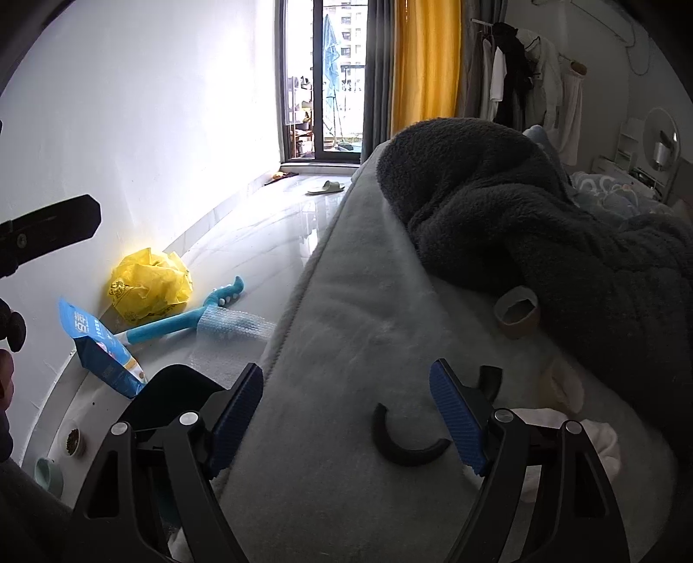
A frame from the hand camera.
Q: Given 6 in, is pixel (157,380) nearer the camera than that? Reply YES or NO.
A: NO
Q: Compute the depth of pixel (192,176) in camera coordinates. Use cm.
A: 109.2 cm
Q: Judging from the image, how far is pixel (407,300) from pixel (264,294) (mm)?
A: 759 mm
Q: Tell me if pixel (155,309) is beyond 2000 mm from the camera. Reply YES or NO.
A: NO
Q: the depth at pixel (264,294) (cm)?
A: 91.8 cm
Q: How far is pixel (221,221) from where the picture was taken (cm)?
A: 140.8 cm
